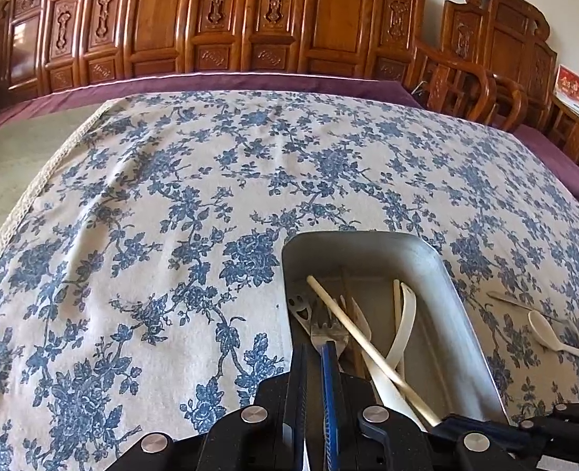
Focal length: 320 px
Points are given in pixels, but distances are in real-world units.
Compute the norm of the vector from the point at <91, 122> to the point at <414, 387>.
62.4 centimetres.
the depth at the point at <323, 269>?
25.8 centimetres.
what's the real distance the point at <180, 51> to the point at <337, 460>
136.4 centimetres.
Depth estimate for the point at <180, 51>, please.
108.1 centimetres.
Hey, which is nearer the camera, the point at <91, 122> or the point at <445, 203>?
The point at <445, 203>.
